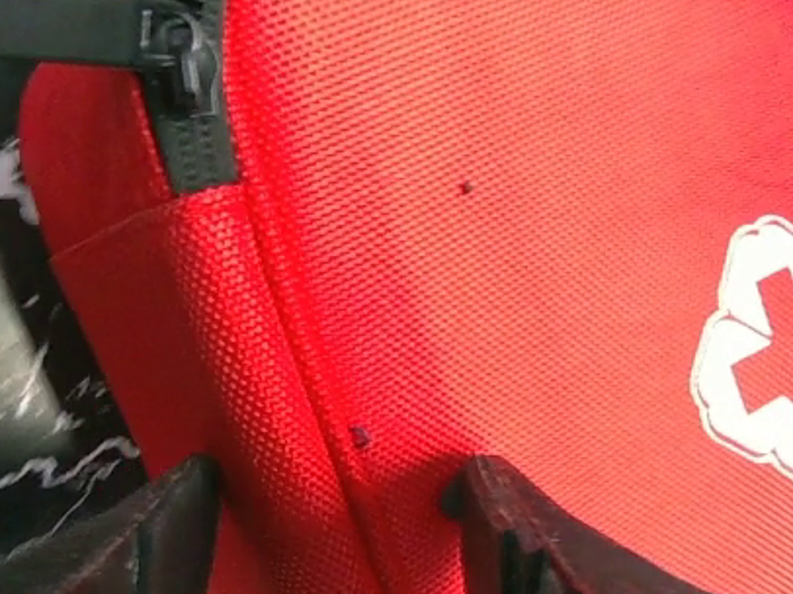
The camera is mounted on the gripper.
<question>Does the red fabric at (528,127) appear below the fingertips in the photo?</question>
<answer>Nope.</answer>
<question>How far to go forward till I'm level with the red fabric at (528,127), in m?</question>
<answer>0.050 metres.</answer>
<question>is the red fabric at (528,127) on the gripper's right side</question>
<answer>Yep.</answer>
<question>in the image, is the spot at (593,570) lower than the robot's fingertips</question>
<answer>Yep.</answer>
